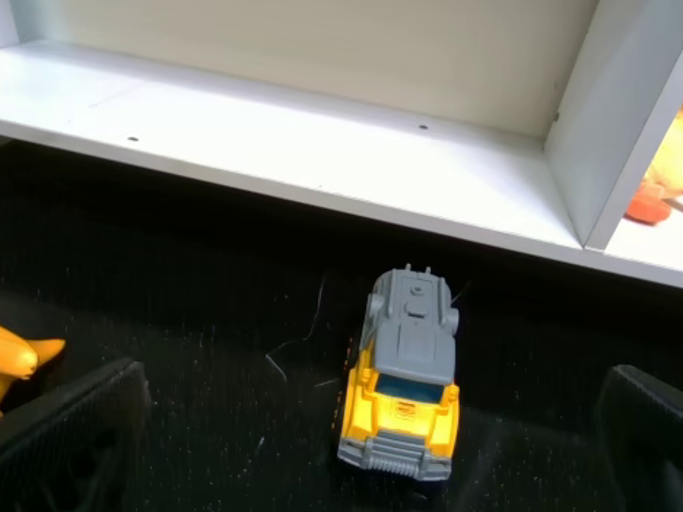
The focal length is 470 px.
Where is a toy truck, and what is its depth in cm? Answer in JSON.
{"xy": [402, 396], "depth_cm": 22.6}
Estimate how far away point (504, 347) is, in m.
0.349
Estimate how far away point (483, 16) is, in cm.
40.0
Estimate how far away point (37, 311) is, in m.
0.311
